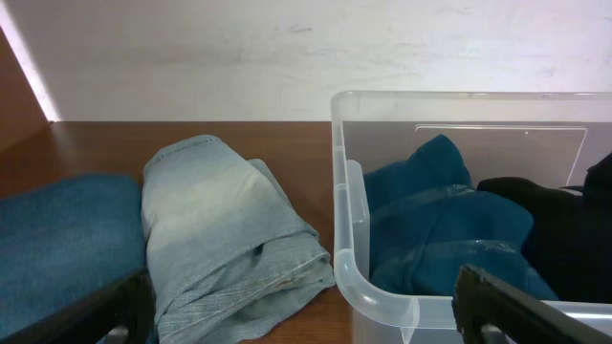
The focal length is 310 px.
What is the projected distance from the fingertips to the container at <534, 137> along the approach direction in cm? around 26.8 cm
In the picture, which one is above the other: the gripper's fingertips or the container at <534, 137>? the container at <534, 137>
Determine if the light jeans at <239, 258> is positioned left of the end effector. yes
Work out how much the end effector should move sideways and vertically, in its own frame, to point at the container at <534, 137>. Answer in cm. right 26.3 cm, then down 4.7 cm
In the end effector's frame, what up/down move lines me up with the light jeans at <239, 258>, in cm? down 10.7 cm
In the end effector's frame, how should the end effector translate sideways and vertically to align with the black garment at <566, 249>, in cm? right 20.2 cm, then down 8.6 cm
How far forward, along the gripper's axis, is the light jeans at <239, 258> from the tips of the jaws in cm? around 13.1 cm
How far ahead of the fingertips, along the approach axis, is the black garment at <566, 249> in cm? around 11.7 cm
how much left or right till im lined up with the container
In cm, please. right 26.3 cm
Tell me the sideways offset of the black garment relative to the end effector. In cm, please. right 20.2 cm
